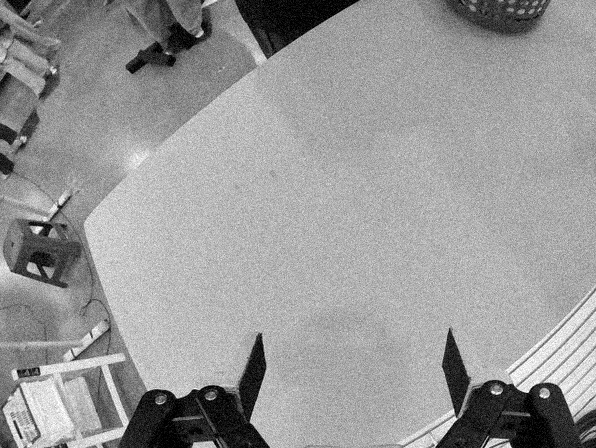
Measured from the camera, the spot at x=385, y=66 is 46.0 cm away.
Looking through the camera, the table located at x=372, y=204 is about 43.0 cm away.
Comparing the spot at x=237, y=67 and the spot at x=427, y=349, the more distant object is the spot at x=237, y=67.
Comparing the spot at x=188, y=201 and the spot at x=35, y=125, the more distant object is the spot at x=35, y=125.
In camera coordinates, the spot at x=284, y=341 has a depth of 43.0 cm.
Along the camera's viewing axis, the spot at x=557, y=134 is 36.7 cm out.
